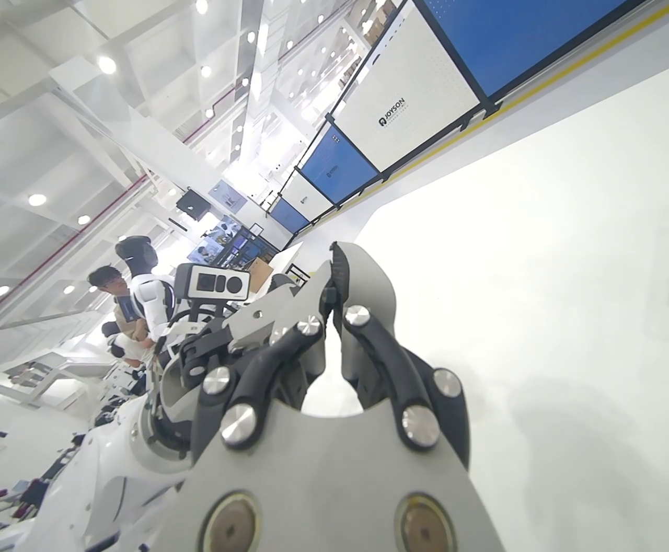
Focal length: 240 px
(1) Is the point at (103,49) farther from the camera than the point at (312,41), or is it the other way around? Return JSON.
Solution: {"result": "point at (312,41)"}
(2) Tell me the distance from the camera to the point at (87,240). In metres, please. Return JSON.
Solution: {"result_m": 4.05}
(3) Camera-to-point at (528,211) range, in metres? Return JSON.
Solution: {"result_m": 0.29}
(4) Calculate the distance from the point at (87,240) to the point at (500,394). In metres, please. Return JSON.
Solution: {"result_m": 6.13}
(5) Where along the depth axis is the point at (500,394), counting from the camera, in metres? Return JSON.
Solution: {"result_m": 0.19}
